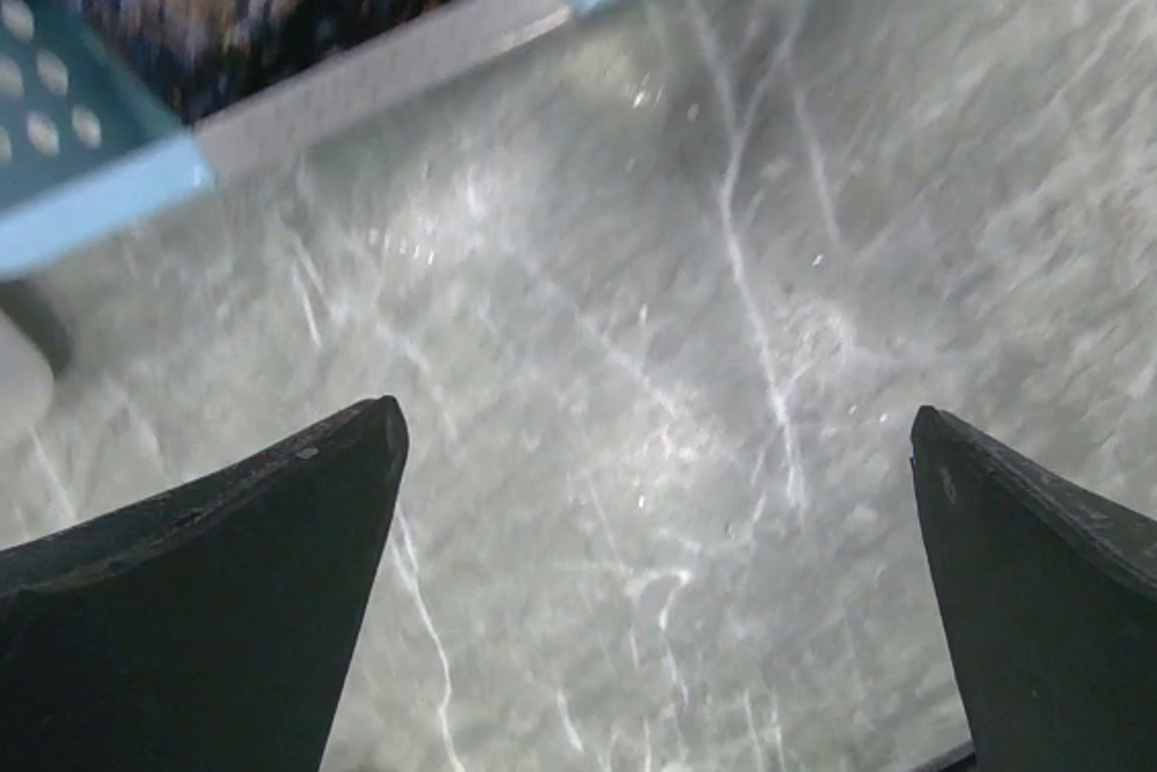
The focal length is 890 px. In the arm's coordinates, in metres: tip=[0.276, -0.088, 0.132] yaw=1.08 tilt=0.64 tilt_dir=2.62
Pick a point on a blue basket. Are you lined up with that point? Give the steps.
Blue basket: pixel (9, 148)
Spot straight below the gripper: (665, 275)
Gap right in the image: about -0.151 m
Gap up in the image: about 0.042 m
Image right, in the arm's axes = (cos(yaw), sin(yaw)) = (cos(1.08), sin(1.08)) = (0.471, 0.882)
Image up, in the arm's axes = (-sin(yaw), cos(yaw)) = (-0.882, 0.471)
Move = gap right * image right + gap up * image up = -0.151 * (0.471, 0.882) + 0.042 * (-0.882, 0.471) = (-0.108, -0.113) m
New position = tip + move = (0.276, -0.088) + (-0.108, -0.113) = (0.168, -0.201) m
Length of the move = sqrt((-0.108)^2 + (-0.113)^2) = 0.156 m
Lined up (within 0.02 m)? 0.156 >= 0.02, so no
